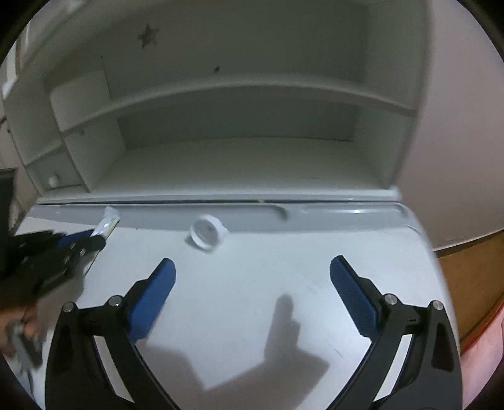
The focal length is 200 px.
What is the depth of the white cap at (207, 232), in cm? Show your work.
Real size ~ 3.6 cm
Edges: (196, 247), (218, 219)
Size in pixels = sqrt((218 - 196)**2 + (247 - 219)**2) = 36 px
Distance = focal length * real size / size in pixels = 200 * 3.6 / 36 = 20.0 cm
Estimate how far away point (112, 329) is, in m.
0.049
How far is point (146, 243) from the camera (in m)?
0.190
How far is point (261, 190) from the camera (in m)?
0.242
